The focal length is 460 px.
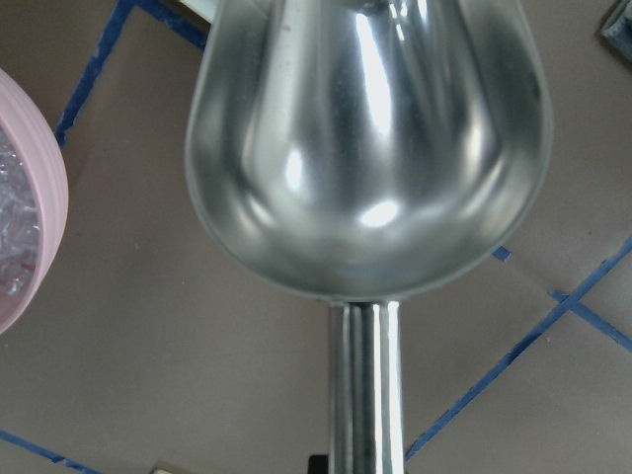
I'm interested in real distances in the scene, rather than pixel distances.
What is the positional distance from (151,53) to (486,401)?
1.296 feet

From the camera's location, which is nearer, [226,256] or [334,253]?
[334,253]

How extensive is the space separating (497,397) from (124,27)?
0.42 metres

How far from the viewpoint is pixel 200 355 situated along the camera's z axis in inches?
15.36

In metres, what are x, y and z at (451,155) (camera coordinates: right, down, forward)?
(0.040, -0.024, 0.137)

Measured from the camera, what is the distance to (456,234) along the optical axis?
13.8cm

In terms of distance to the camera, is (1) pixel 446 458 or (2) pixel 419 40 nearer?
(2) pixel 419 40

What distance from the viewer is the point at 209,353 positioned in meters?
0.39

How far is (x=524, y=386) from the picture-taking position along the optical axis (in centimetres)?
41.1

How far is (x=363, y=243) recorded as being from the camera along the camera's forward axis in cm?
12.5

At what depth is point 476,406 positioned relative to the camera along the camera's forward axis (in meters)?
0.42

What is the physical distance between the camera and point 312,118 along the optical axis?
131mm

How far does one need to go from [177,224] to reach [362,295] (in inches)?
9.87

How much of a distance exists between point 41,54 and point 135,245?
142 mm

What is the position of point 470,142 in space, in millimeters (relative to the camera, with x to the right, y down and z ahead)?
(48, -29, 142)

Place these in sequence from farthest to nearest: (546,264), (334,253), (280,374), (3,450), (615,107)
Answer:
(3,450) > (280,374) > (546,264) > (615,107) > (334,253)

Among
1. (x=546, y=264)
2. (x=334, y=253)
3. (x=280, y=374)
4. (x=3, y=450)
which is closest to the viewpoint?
(x=334, y=253)

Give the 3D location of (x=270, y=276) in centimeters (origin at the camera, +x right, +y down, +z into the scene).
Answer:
(-1.4, 1.2, 13.6)

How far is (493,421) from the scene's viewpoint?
0.43m

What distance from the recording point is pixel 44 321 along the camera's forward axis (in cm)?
37.2

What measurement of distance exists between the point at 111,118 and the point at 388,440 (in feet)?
0.95

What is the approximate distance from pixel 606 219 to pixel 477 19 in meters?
0.25
